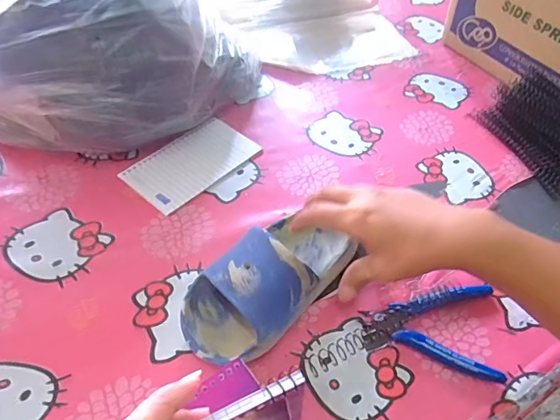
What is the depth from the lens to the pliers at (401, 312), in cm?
38.6
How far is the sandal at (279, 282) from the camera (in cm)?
38.0
